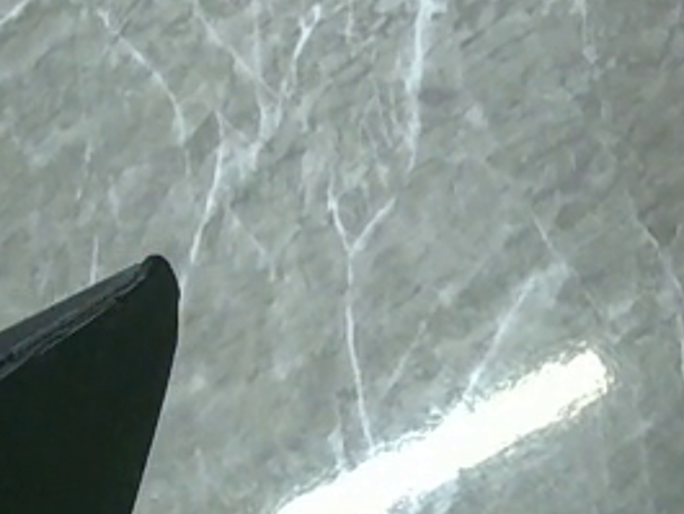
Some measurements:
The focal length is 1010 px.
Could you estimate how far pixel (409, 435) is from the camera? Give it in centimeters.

40.3 cm.

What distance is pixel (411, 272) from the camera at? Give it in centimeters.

41.4 cm.

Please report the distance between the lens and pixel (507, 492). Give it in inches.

15.2 in.

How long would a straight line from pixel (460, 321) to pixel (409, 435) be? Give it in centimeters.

4.8 cm.

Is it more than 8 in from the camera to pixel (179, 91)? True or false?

True.

